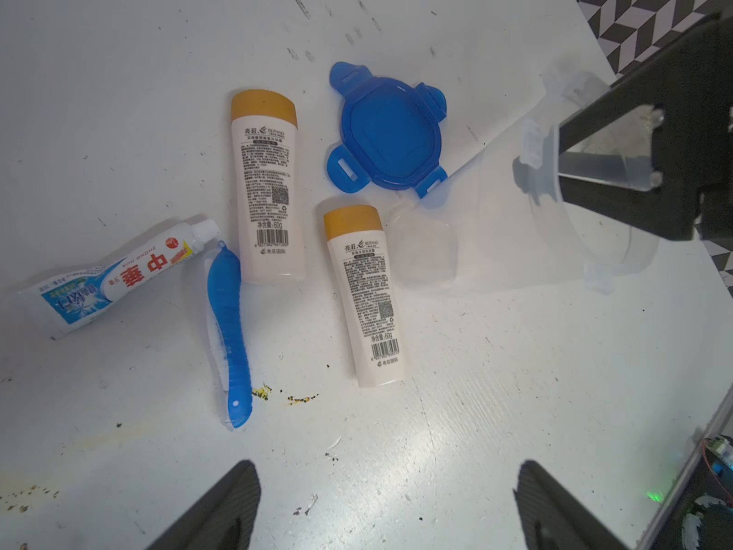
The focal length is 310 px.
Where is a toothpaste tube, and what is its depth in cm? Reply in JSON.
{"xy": [64, 302], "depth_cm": 16.9}
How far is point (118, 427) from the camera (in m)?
0.178
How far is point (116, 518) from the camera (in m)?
0.173
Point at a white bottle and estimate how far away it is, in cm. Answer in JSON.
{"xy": [262, 111], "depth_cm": 20.1}
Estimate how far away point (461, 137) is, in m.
0.281
